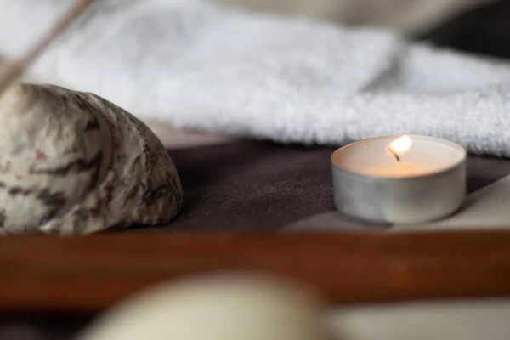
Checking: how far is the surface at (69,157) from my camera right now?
281 millimetres
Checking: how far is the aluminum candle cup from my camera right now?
284 millimetres
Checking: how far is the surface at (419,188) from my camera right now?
286 millimetres
